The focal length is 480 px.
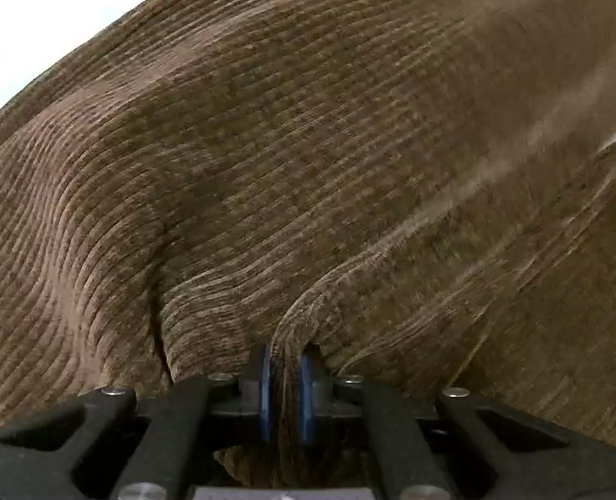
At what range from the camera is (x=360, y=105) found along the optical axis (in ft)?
0.578

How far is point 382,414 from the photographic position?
0.092 m

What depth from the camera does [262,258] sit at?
0.533 feet

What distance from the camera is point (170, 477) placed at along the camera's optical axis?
2.53 inches

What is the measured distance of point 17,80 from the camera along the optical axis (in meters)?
0.263

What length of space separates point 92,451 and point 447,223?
142 millimetres

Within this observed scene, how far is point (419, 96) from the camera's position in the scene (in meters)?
0.179

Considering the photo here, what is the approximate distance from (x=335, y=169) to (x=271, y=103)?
3.4 cm

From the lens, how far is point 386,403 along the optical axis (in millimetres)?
98

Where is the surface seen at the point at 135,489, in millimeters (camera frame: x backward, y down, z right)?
(-61, 35, -25)

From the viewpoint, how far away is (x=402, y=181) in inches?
6.85

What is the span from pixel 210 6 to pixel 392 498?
0.189m

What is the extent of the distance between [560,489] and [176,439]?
0.064 meters

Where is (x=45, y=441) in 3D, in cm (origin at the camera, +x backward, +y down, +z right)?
(-7.6, 3.7, -4.9)

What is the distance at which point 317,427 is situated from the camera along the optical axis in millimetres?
102

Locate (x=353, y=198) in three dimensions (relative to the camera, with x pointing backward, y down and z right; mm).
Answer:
(-170, -18, 16)
